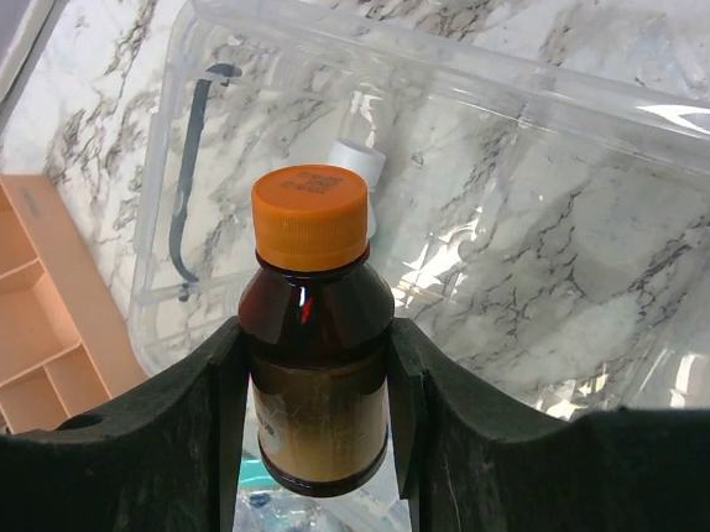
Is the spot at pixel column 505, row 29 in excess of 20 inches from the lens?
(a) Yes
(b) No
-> (b) No
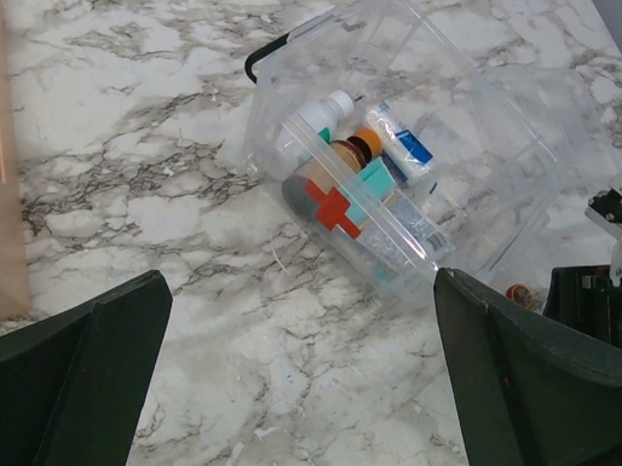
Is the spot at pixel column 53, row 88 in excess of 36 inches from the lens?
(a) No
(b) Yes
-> (a) No
